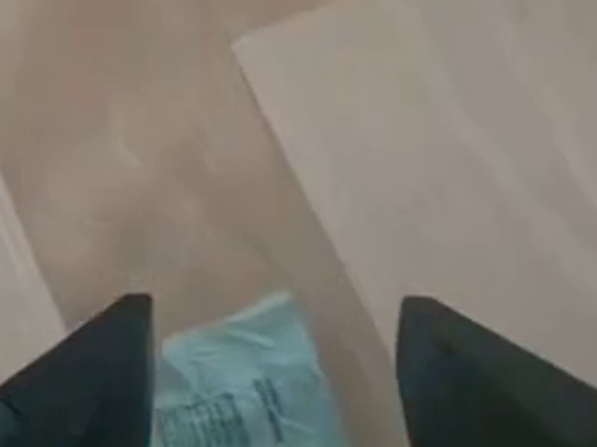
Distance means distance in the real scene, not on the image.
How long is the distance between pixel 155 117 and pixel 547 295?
7.5 centimetres

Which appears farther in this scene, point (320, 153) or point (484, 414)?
point (320, 153)

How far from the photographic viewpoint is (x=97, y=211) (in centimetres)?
13.3

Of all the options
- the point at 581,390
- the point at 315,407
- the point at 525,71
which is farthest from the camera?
the point at 525,71

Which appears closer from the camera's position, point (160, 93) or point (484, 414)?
point (484, 414)

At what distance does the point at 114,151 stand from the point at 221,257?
0.088 ft

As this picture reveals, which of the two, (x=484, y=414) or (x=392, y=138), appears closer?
(x=484, y=414)

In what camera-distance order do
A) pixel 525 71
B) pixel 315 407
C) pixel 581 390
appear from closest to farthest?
pixel 581 390 → pixel 315 407 → pixel 525 71

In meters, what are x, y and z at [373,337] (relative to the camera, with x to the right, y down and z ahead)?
(0.012, 0.019, 0.134)

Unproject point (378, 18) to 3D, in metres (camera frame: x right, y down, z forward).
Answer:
(0.015, -0.039, 0.152)

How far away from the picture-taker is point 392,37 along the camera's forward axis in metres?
0.15

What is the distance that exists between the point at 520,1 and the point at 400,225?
53 mm

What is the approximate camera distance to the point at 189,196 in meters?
0.14

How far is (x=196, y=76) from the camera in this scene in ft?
0.47

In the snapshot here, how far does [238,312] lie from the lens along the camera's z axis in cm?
13.2

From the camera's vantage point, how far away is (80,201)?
0.13 meters

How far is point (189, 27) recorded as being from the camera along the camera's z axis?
14.5 cm

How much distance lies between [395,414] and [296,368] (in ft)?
0.06

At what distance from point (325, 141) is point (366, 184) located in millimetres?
11

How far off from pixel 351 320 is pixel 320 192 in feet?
0.08

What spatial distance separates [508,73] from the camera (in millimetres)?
153

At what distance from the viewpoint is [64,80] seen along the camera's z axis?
13.8cm

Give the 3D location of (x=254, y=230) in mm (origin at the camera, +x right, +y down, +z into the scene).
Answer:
(-8, 1, 136)
